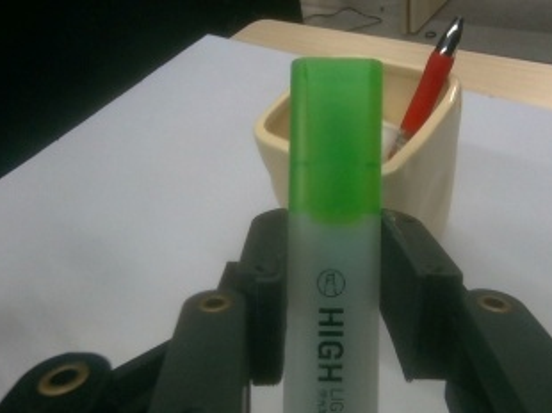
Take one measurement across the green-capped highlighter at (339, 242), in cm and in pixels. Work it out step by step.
Actual span ≈ 1.9 cm
Edge pixels: (289, 241), (378, 243)
Span in pixels = √((378 - 289)² + (243 - 241)²) = 89 px
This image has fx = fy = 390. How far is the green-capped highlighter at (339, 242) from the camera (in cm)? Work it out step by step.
Distance from the camera = focal length · actual span / span in pixels = 390 · 1.9 / 89 = 8.3 cm
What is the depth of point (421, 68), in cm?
19.7
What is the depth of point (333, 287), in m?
0.080
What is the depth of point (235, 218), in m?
0.312
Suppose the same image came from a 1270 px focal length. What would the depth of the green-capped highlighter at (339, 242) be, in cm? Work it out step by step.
Distance from the camera = focal length · actual span / span in pixels = 1270 · 1.9 / 89 = 27.1 cm
